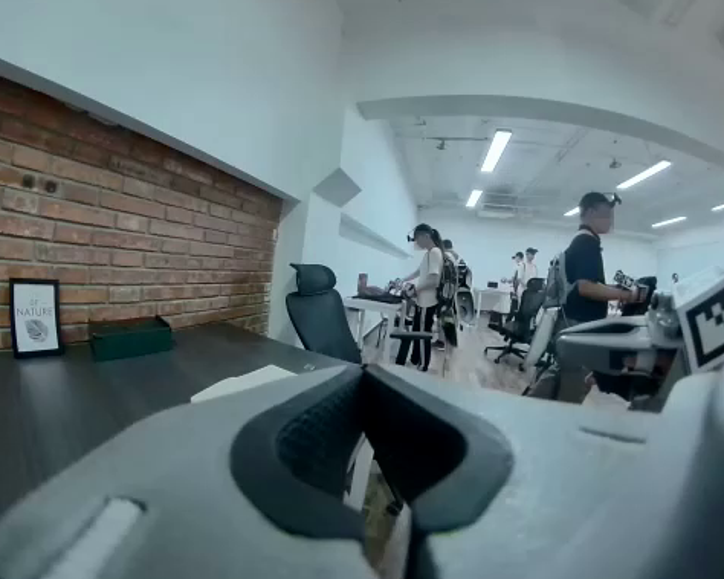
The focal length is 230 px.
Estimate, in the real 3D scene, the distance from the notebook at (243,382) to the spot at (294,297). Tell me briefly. The distance of the notebook at (243,382) from the spot at (294,297) is about 534 mm.
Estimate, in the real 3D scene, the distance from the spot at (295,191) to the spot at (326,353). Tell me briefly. The distance of the spot at (295,191) from the spot at (326,353) is about 848 mm.
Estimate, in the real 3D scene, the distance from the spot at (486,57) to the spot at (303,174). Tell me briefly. The distance of the spot at (486,57) from the spot at (303,174) is about 1342 mm.
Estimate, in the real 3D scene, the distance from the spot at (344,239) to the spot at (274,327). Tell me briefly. The distance of the spot at (344,239) from the spot at (274,327) is about 1208 mm.
